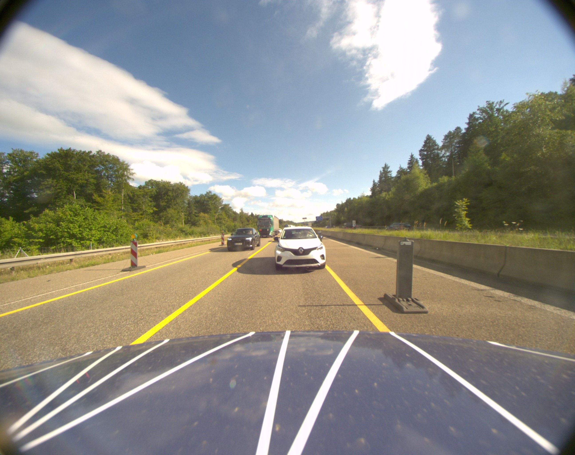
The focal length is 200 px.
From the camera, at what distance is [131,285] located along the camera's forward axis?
652 cm

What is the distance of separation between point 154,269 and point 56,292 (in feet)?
10.3

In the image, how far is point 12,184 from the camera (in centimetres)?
5682

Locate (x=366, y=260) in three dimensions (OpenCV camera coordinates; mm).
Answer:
(3622, 1405, 9410)

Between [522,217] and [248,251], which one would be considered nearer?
[248,251]

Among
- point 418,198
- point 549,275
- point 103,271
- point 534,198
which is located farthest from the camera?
point 418,198

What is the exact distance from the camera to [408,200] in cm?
4805

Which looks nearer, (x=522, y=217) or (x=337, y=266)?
(x=337, y=266)

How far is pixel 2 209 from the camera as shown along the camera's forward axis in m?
50.9

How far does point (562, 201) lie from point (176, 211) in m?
90.4

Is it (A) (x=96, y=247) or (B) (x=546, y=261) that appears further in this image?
(A) (x=96, y=247)

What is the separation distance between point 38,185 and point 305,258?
3144 inches

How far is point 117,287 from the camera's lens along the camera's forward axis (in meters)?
6.36

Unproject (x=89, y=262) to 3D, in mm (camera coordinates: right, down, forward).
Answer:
(-10156, 1686, 10325)

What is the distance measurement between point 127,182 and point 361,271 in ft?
236

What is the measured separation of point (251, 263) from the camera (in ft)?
32.6

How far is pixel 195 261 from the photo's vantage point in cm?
1095

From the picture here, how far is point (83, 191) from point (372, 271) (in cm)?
7433

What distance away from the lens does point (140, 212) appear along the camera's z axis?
210ft

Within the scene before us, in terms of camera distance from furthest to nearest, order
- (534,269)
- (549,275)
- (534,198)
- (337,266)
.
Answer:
(534,198) > (337,266) > (534,269) > (549,275)

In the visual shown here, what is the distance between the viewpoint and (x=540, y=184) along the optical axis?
869 inches

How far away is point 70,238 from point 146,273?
14.1 metres

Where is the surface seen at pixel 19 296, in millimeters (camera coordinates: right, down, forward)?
(-7572, 1869, 5676)
